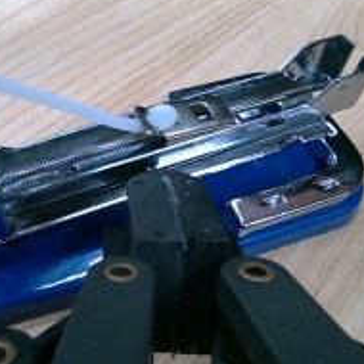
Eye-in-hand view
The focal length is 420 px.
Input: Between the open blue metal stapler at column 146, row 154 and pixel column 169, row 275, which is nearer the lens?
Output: pixel column 169, row 275
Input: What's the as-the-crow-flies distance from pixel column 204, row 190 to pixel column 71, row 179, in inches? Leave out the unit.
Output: 1.3
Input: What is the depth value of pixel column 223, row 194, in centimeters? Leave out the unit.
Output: 11.5
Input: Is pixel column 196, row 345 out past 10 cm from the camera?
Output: nope
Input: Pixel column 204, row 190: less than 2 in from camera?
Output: nope
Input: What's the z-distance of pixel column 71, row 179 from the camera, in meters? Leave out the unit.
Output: 0.098
